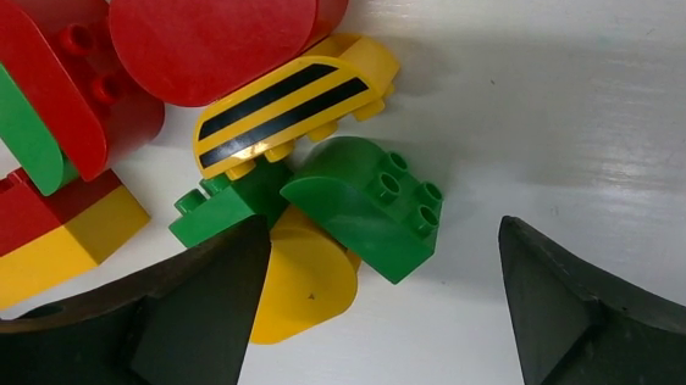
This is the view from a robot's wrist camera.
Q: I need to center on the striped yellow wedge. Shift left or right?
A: left
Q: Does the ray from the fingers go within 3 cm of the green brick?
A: no
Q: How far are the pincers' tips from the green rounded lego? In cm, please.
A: ~1 cm
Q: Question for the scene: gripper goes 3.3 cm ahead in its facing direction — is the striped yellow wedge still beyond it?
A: no
